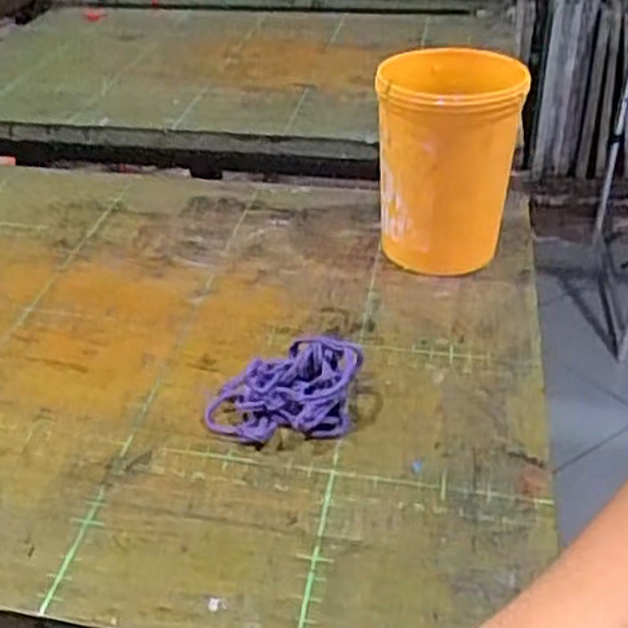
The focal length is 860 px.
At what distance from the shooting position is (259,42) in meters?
1.00

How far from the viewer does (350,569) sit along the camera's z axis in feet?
1.20

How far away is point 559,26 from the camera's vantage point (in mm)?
2533

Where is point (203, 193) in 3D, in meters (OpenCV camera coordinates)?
(-0.087, -0.095, 0.666)

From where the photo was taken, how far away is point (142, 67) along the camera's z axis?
938 millimetres

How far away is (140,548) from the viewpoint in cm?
37.3

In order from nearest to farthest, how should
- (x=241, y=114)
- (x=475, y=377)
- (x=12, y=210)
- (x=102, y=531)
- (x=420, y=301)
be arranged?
(x=102, y=531)
(x=475, y=377)
(x=420, y=301)
(x=12, y=210)
(x=241, y=114)

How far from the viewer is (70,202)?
65.7 cm

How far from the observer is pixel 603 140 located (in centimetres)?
263.9

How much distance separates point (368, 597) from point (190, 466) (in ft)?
0.36

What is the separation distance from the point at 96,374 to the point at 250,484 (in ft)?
0.41

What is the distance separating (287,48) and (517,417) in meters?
0.67

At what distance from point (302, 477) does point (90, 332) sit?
17.5 cm

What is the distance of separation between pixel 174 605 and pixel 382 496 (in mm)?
107

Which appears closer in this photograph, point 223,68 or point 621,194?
point 223,68

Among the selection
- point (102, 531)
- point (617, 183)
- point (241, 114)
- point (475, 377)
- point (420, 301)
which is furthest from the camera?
point (617, 183)

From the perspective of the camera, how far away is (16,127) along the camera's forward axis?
0.81 m

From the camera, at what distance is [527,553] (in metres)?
0.38

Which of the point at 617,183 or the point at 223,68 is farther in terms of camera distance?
the point at 617,183

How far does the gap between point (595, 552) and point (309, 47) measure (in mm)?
799

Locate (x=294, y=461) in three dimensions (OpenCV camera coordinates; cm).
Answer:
(-1.0, 7.1, 41.8)

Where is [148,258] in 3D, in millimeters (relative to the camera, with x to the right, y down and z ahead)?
(-113, -38, 578)

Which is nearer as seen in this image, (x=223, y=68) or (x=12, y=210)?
(x=12, y=210)
